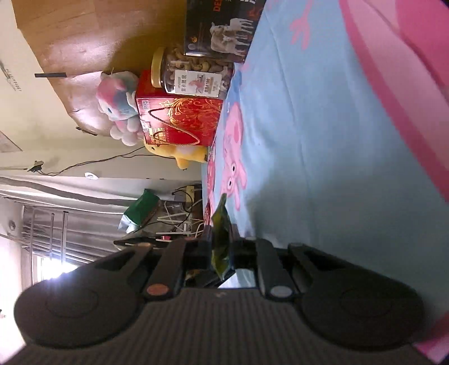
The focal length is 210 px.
If you ran a tape measure from the lens to each object, which of the nut jar or the yellow toy would give the smaller reading? Answer: The nut jar.
Suppose a person claims the nut jar is closer to the lens than the yellow toy. Is that person right or wrong? Answer: Right.
